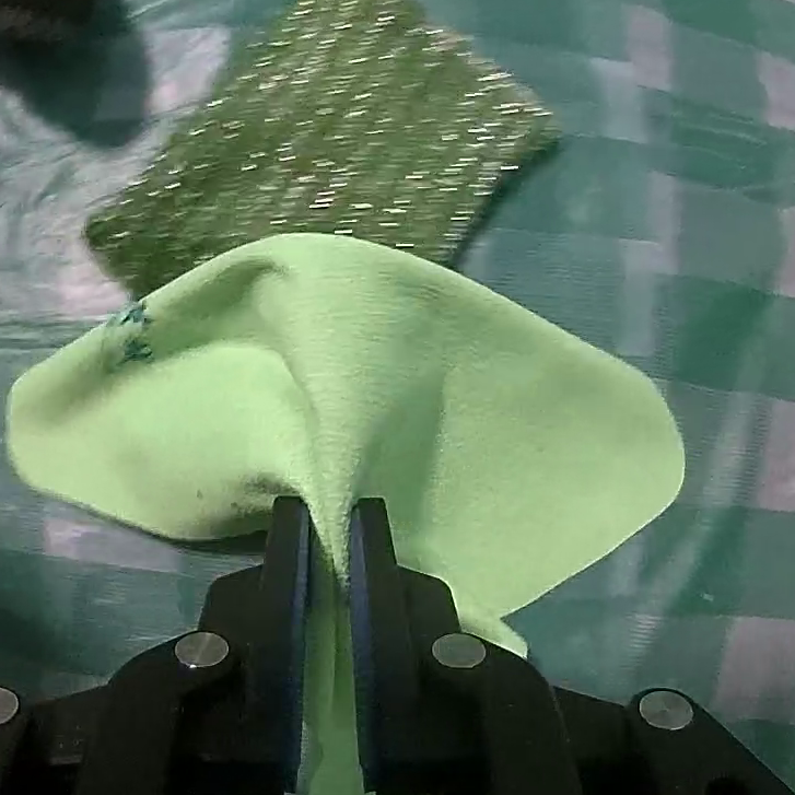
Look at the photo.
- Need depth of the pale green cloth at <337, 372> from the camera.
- Its depth is about 11.9 cm.
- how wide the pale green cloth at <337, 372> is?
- The pale green cloth at <337, 372>: about 5.2 cm.
